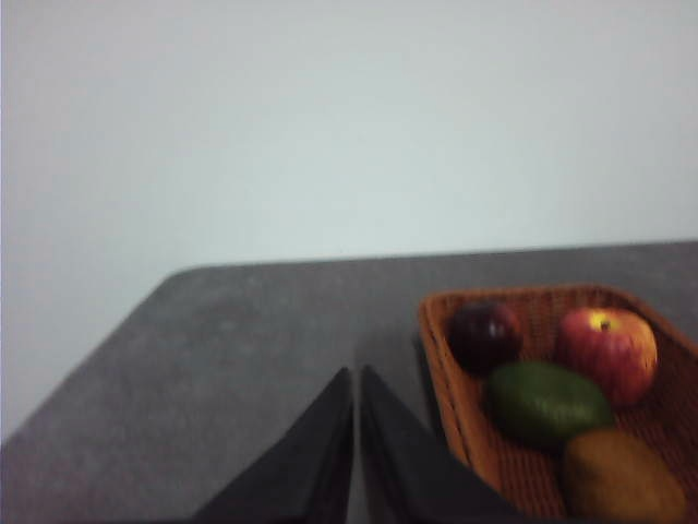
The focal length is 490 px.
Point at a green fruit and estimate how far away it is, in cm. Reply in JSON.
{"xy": [544, 402], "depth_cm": 32.3}
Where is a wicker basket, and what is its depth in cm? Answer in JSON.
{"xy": [458, 404], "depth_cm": 31.4}
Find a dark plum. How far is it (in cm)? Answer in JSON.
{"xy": [485, 334], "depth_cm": 40.6}
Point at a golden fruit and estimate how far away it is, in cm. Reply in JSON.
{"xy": [617, 475], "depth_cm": 25.9}
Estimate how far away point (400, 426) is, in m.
0.091
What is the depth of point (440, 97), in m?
0.683
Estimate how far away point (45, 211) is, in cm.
71.3
